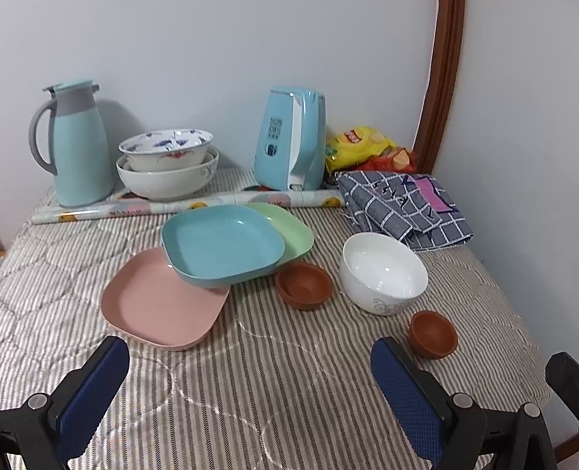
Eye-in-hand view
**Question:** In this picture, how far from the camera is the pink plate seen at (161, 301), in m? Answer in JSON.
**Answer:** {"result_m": 0.314}

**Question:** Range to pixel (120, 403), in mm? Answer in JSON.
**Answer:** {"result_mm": 208}

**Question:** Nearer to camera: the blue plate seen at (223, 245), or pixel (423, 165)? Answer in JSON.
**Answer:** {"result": "blue plate seen at (223, 245)"}

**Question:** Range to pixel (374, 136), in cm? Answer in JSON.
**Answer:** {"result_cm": 62.3}

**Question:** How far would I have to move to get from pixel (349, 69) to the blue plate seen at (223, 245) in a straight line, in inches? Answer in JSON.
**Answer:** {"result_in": 20.9}

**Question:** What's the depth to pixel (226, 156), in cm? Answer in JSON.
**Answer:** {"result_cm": 64.3}

